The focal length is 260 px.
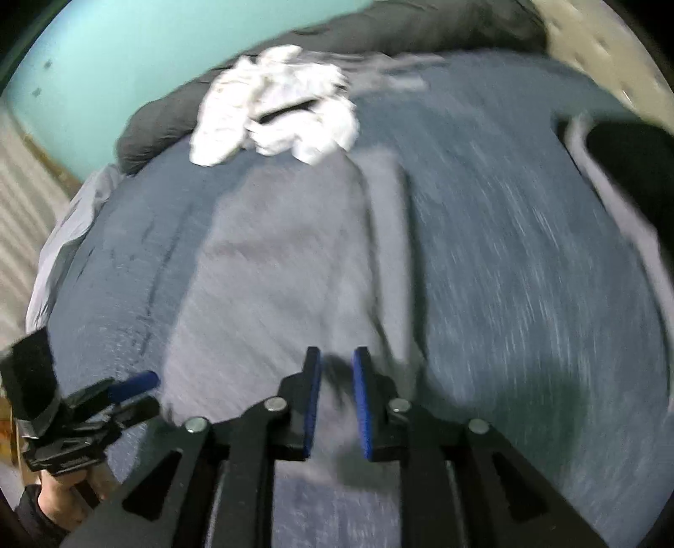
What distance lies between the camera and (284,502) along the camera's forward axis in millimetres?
151

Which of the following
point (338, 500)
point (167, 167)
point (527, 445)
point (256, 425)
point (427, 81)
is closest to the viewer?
point (256, 425)

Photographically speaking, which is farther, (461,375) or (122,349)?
(122,349)

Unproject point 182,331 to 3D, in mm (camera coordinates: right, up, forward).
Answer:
(-159, -44, 231)

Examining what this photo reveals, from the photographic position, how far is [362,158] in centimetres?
27.6

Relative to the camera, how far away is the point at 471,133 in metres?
0.282

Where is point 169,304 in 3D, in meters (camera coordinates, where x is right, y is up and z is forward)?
(-0.239, -0.022, 0.317)

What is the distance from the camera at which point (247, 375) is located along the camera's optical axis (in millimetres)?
189

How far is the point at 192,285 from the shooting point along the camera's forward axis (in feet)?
0.874

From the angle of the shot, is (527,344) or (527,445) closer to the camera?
(527,445)

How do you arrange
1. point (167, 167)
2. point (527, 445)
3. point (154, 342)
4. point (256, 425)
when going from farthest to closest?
point (167, 167) > point (154, 342) > point (527, 445) > point (256, 425)

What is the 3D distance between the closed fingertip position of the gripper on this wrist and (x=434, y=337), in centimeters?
9.2

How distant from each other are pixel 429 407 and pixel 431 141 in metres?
0.324

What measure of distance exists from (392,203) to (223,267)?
0.185 meters

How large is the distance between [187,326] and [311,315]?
139 millimetres

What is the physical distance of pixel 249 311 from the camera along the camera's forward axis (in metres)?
0.219

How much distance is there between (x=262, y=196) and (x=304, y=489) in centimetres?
30.3

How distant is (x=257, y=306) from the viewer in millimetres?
219

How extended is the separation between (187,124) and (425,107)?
0.842m

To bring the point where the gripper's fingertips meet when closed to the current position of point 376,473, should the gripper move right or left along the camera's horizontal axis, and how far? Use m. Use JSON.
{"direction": "right", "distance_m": 0.027}

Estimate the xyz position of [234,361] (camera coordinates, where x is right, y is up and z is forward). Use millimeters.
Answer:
(-85, -60, 199)

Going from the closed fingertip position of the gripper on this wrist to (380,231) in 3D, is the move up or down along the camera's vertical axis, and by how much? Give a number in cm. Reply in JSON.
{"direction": "up", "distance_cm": 8.6}

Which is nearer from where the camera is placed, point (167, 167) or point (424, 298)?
point (424, 298)

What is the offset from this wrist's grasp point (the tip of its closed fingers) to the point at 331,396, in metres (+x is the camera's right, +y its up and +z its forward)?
(-0.004, -0.035, 0.034)

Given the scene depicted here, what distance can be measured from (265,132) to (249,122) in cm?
7.4

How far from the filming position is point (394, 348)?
168mm

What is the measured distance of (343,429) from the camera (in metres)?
0.157
